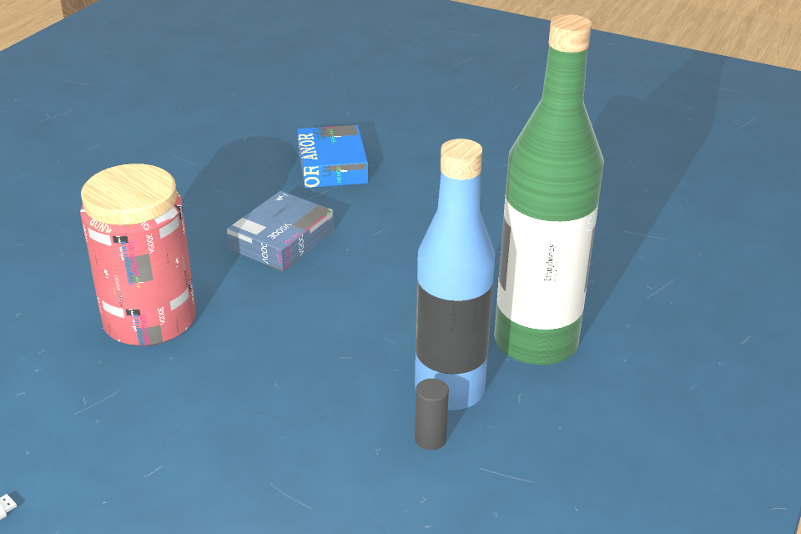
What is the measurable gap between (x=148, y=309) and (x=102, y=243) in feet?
0.240

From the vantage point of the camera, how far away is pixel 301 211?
1082 mm

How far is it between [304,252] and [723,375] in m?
0.414

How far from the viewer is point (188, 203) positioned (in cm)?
114.1

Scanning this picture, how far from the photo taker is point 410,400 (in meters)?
0.897

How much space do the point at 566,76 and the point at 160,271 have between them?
374 millimetres

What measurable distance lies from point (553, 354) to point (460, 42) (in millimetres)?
674

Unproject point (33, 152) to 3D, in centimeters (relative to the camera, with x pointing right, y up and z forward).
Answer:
(-42.0, 13.1, 122.5)

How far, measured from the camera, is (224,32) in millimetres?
1502

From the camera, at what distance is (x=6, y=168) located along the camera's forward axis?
47.09 inches

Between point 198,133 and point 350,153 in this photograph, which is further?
point 198,133

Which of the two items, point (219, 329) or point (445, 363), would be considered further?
point (219, 329)

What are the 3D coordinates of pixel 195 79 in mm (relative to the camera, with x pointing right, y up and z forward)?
(-264, 241, 1380)

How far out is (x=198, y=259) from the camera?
105.9cm

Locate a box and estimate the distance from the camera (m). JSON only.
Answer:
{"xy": [280, 230], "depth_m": 1.054}

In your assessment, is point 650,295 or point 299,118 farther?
point 299,118

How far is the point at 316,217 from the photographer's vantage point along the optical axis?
1074mm

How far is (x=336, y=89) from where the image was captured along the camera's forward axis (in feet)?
4.465
